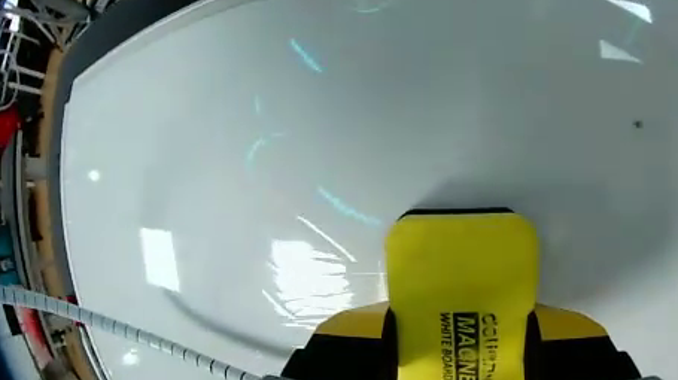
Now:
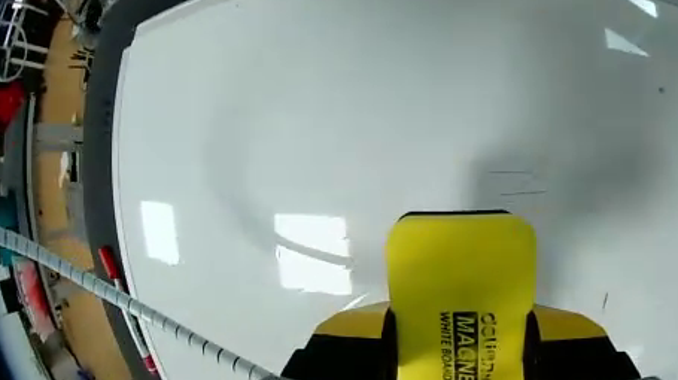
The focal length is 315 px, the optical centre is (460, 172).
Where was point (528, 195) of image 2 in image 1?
hidden
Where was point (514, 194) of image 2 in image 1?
hidden
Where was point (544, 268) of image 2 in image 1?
out of view
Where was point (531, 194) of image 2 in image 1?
hidden
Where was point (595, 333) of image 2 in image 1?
on the gripper
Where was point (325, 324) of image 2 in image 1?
on the gripper
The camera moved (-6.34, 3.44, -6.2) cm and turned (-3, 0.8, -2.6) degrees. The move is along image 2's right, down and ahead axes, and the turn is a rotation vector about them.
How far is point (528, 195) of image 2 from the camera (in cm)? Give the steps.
Same point in image 1: hidden, so can't triangulate
Depth by eye: about 18.6 cm
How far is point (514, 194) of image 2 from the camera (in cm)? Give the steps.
Same point in image 1: hidden, so can't triangulate
Depth by eye: about 18.6 cm
